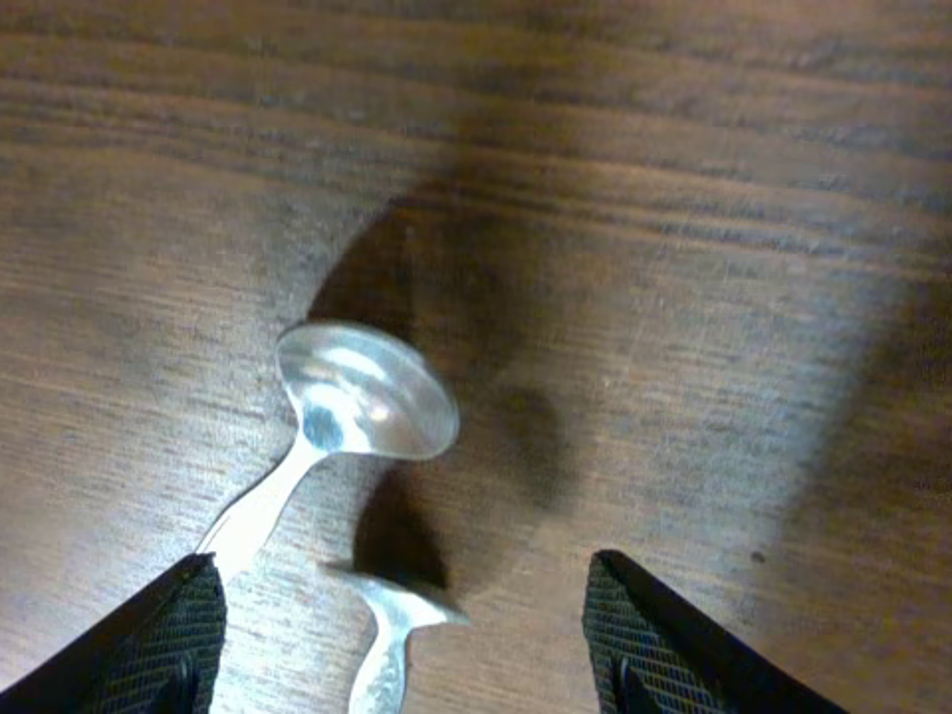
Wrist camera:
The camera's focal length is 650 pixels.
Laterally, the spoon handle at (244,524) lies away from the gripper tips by 1.3 inches to the left.
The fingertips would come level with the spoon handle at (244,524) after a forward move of 1.2 inches.
